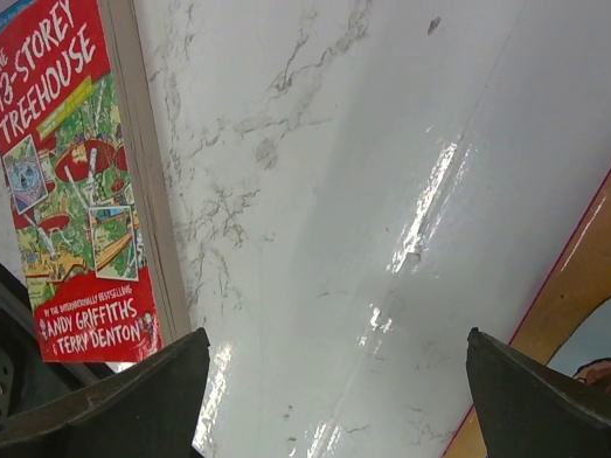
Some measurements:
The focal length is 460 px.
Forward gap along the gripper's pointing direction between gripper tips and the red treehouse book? 16.8 centimeters
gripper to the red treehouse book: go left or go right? Left
